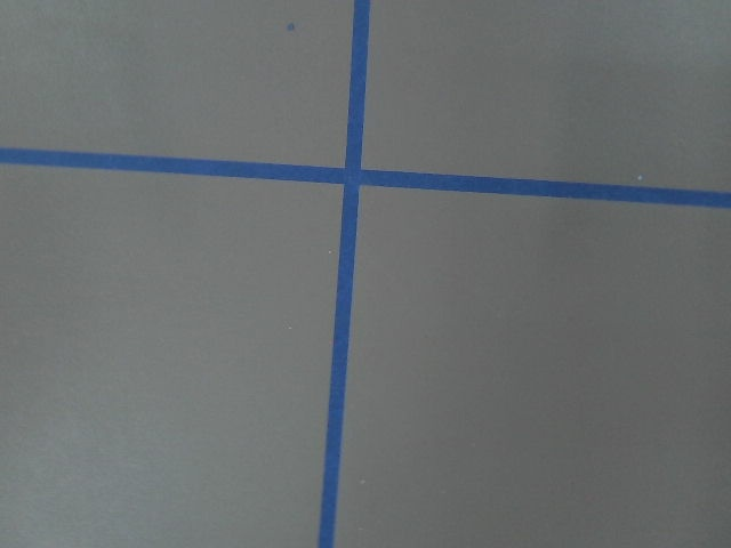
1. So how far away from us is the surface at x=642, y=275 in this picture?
The depth is 34.2 centimetres.
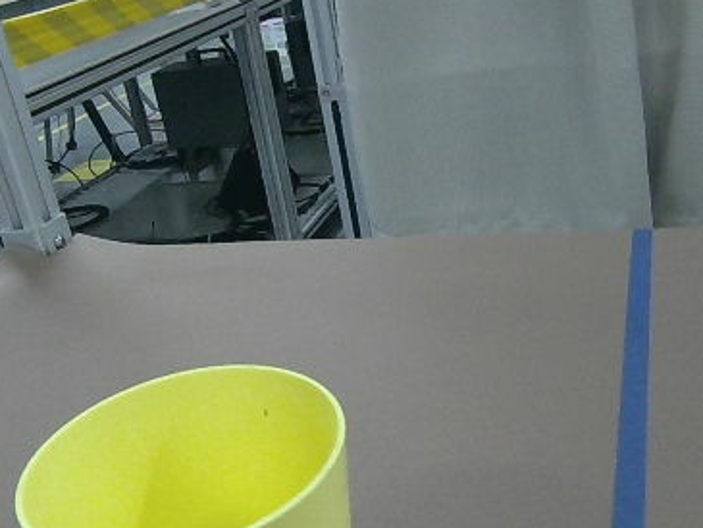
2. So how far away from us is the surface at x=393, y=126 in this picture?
The depth is 112.6 centimetres.
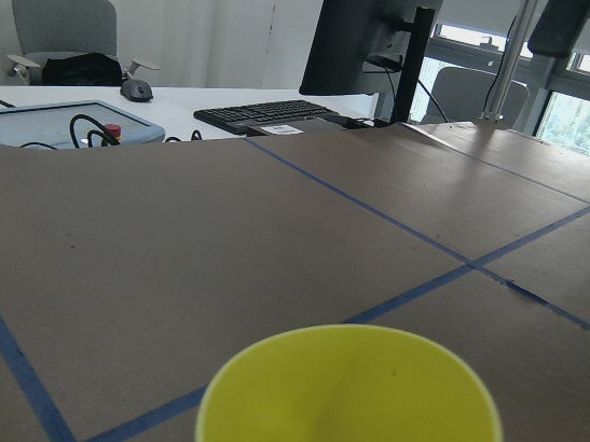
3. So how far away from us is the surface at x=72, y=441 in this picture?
The depth is 25.1 centimetres.
